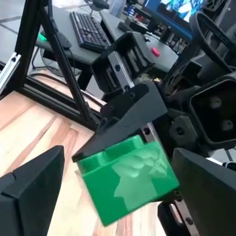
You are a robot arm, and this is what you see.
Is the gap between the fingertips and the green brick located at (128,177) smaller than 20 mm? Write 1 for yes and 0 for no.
0
